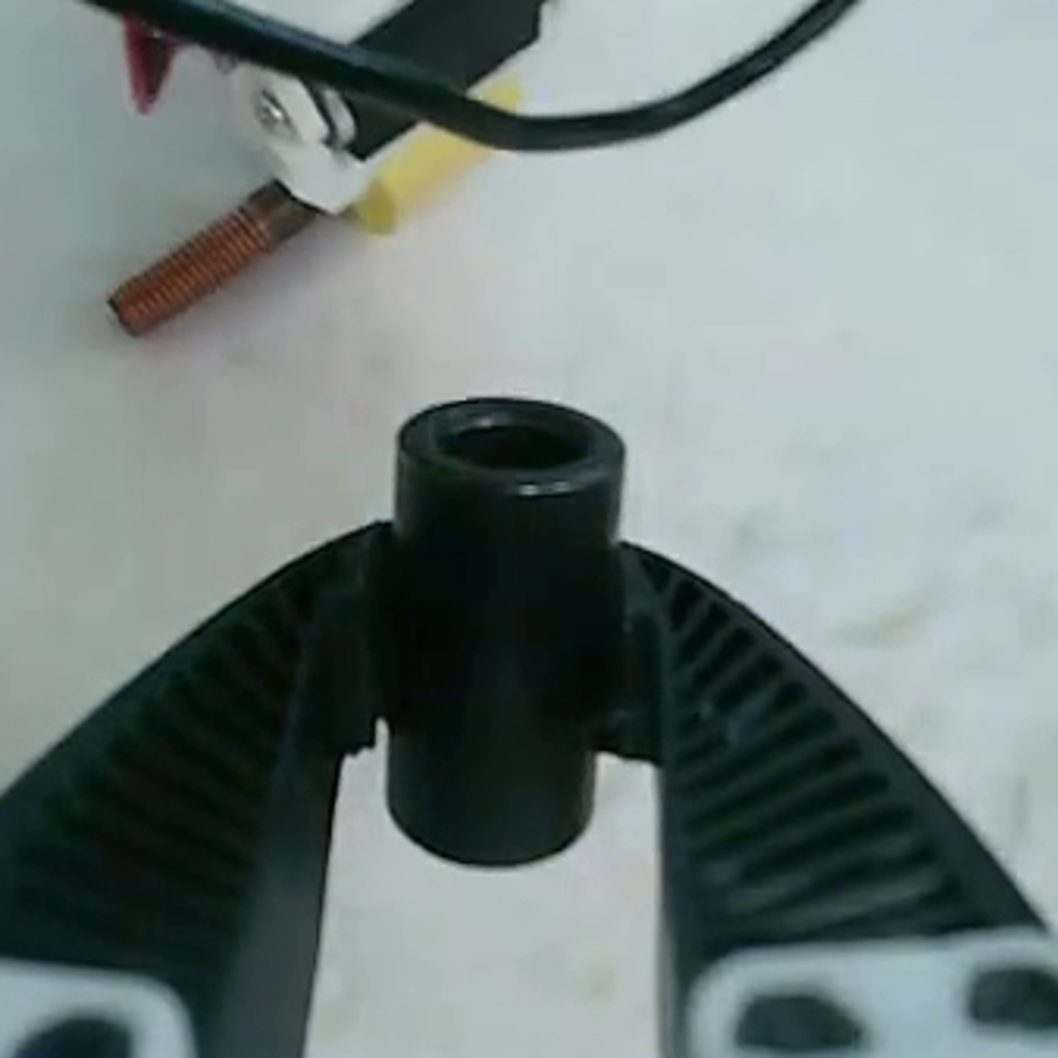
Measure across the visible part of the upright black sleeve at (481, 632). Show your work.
Actual size: about 2.2 cm
Endpoints: (380, 632), (624, 632)
Size in pixels = 624 - 380 = 244 px
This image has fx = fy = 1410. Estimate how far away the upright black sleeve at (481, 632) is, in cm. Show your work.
Depth = focal length * actual size / size in pixels = 1410 * 2.2 / 244 = 12.7 cm
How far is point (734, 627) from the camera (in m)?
0.12
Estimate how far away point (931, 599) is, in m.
0.23
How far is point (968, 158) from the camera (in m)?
0.27
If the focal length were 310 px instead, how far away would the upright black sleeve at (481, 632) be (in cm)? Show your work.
Depth = focal length * actual size / size in pixels = 310 * 2.2 / 244 = 2.8 cm
